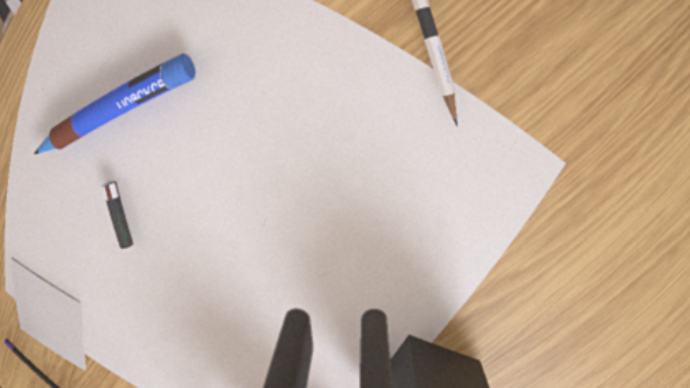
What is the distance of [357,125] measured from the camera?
201 millimetres

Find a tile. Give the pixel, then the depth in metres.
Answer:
(49, 314), 0.261 metres

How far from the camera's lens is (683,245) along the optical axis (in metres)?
0.209

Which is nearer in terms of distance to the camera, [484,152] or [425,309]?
[484,152]

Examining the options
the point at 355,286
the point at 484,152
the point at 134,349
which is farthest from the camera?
the point at 134,349

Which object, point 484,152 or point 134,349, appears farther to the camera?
point 134,349

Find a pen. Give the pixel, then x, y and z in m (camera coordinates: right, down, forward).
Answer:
[49,381], at (-0.325, 0.197, 0.292)

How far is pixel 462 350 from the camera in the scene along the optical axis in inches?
9.59

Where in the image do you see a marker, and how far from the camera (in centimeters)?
(120,101), 18.8 centimeters

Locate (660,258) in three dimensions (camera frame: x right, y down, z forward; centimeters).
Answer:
(23.6, 4.7, 21.4)

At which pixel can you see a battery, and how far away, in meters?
(118, 215), 0.217 meters

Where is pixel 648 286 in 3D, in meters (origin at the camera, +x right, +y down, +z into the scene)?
(0.232, 0.070, 0.221)

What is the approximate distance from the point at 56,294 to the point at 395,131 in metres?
0.301

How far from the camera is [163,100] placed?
203mm

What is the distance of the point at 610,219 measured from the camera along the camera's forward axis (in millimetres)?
208

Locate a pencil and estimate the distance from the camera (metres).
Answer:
[432,38], 0.178 metres

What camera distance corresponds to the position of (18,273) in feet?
0.823

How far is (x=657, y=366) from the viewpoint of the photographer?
0.247 m

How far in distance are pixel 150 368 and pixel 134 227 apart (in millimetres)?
131

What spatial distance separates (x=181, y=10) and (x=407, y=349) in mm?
247

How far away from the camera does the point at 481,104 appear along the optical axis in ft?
0.634

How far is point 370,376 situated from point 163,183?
0.614 ft

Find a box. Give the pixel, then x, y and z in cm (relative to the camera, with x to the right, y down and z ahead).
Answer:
(448, 383), at (6.2, 11.5, 20.6)
